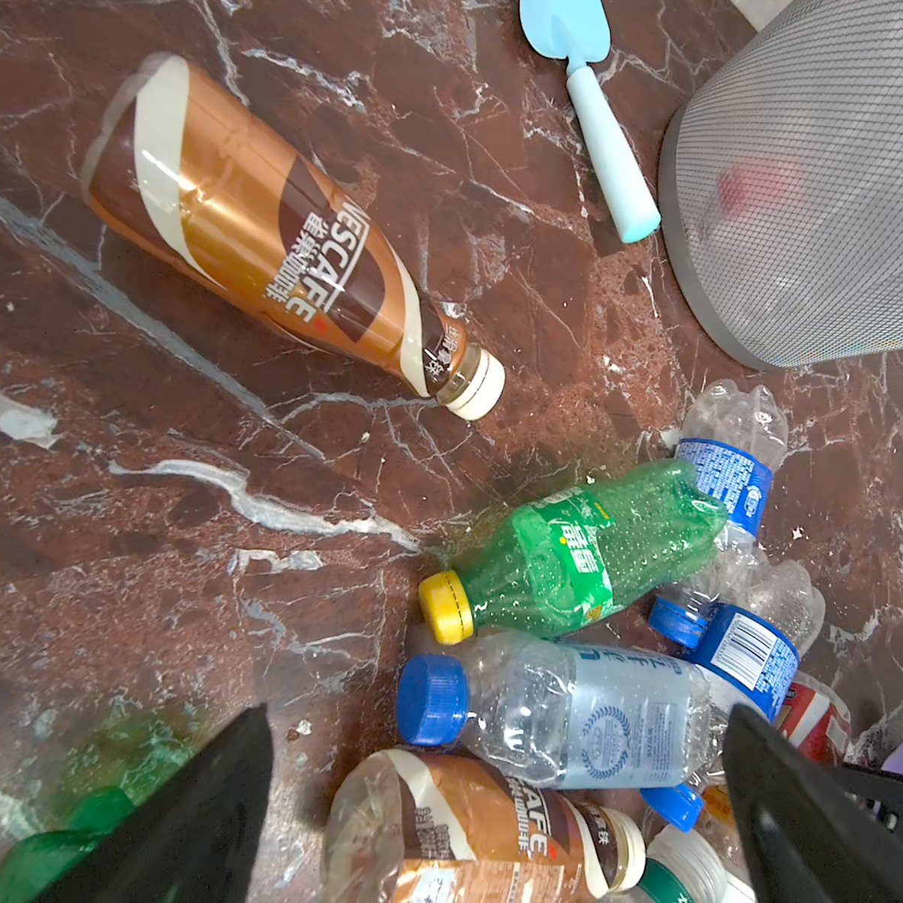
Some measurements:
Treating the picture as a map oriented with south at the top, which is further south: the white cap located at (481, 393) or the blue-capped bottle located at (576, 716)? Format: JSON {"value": "the white cap"}
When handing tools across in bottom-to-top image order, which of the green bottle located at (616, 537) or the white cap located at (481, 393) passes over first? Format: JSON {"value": "the green bottle"}
